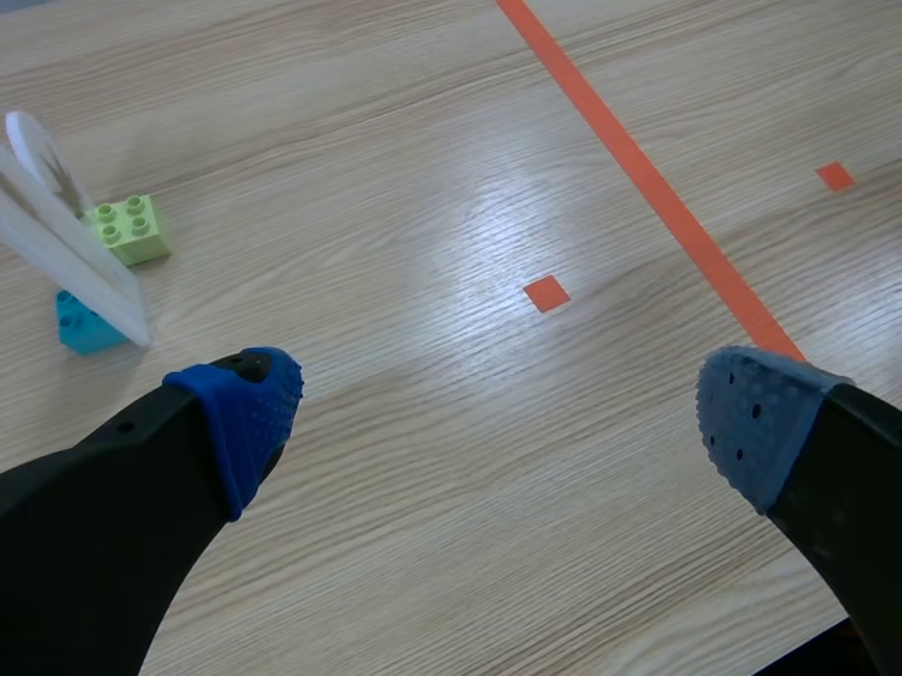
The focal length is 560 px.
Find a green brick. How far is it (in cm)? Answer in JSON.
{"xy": [131, 230], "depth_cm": 31.3}
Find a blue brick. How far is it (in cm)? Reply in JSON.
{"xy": [89, 321], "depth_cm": 28.9}
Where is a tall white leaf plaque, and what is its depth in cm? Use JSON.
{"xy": [64, 247], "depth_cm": 24.9}
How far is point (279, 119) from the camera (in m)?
0.37
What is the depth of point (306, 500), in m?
0.27
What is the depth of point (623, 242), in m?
0.34
